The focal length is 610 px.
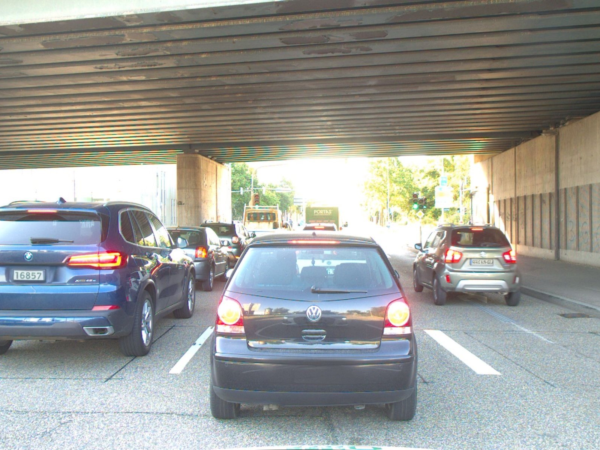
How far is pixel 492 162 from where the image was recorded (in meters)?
31.3

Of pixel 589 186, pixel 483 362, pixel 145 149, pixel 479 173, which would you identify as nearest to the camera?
pixel 483 362

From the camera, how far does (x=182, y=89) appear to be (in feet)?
55.9

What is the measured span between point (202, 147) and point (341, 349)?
27.5m

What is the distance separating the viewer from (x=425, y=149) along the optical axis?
32.2 metres

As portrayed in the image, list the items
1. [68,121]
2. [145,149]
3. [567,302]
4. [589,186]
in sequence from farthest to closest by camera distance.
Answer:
[145,149] → [68,121] → [589,186] → [567,302]

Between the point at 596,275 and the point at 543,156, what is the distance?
8366 millimetres

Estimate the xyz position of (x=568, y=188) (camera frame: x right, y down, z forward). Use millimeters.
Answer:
(9193, -1208, 20667)

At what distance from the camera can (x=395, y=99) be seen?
1858 centimetres

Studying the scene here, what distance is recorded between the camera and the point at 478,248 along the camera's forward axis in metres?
11.2

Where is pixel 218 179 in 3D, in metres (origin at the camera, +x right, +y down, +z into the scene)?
(-4.67, -2.49, 34.90)

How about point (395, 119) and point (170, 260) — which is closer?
point (170, 260)

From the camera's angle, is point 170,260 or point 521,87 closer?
point 170,260

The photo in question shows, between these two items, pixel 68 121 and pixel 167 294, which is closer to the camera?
pixel 167 294

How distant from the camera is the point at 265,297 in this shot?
441cm

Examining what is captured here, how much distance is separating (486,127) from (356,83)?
10268mm

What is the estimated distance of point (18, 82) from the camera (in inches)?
617

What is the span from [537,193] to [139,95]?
1571 cm

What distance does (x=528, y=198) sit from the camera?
82.8ft

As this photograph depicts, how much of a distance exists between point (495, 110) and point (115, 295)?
17.1 meters

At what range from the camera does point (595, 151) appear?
1849 centimetres

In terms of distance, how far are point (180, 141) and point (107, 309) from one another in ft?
72.3

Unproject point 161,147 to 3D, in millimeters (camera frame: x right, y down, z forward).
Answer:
(-7144, -3809, 31277)
